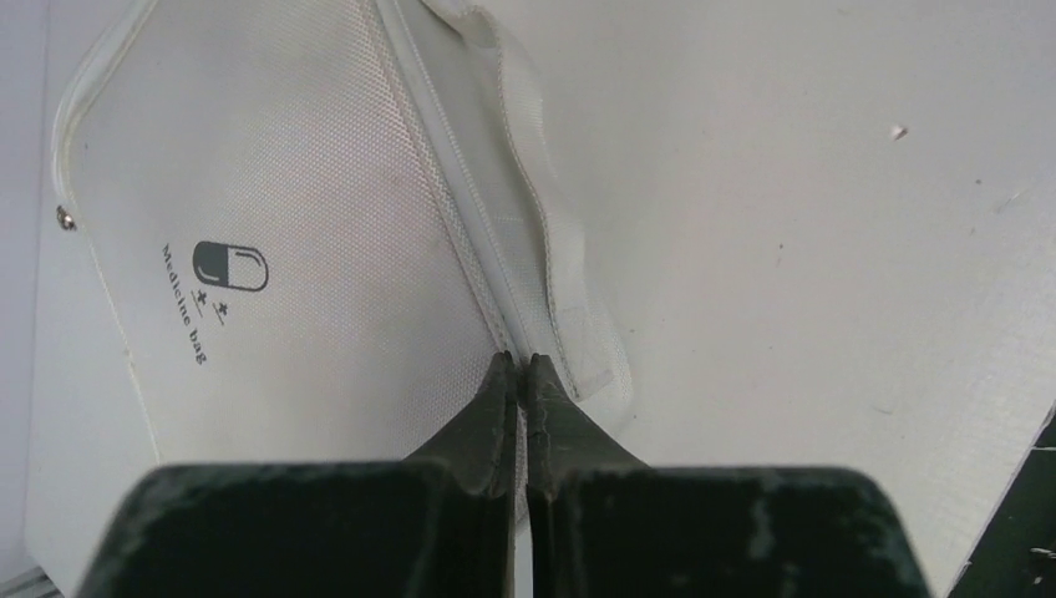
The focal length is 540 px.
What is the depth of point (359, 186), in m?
0.169
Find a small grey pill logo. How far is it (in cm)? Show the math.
Pixel: (229, 264)
Edge pixels: (227, 287), (233, 246)
Size in the image = √((233 - 227)² + (287 - 246)²) = 41 px
Real size ≈ 1.6 cm
Distance = focal length · real size / size in the image = 540 · 1.6 / 41 = 21.1 cm
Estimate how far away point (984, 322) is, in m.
0.172
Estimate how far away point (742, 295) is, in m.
0.208
